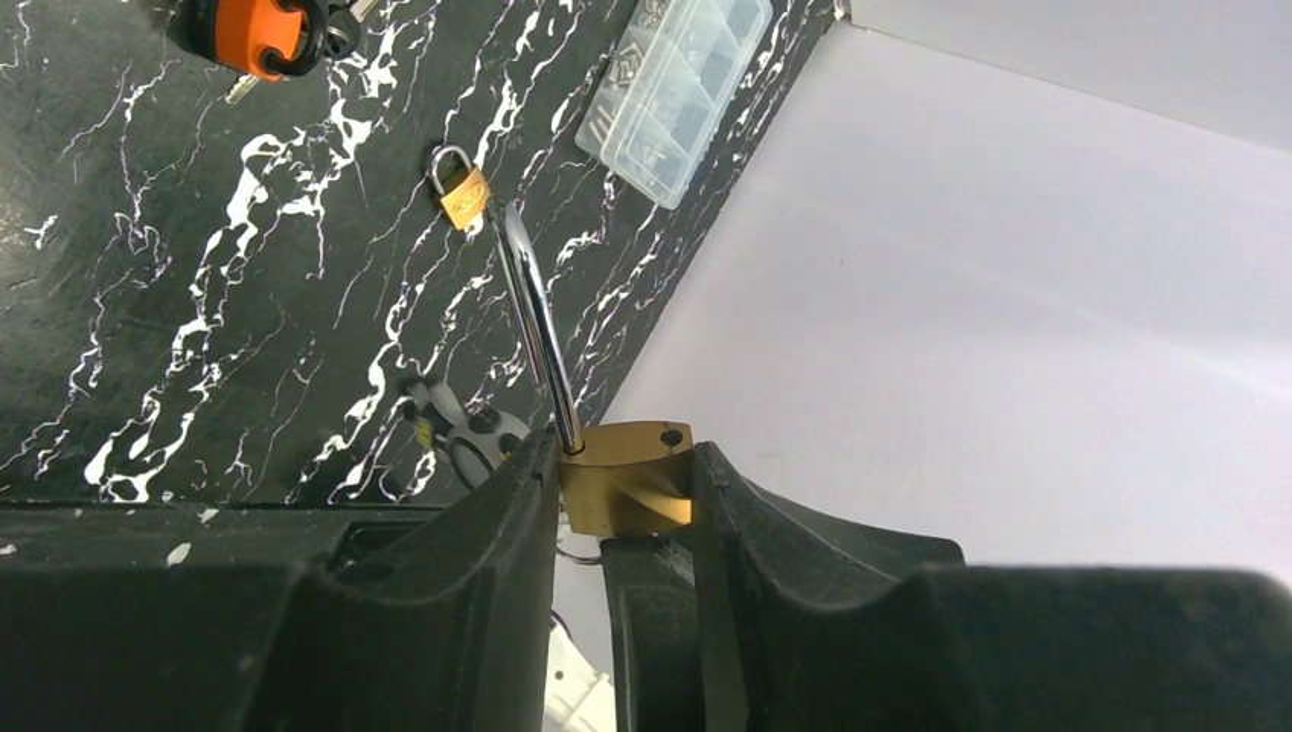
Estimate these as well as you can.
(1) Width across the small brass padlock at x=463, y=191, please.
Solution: 0.034 meters
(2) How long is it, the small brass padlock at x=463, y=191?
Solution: 0.051 meters
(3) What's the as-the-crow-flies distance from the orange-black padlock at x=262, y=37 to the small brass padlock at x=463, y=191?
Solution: 0.179 meters
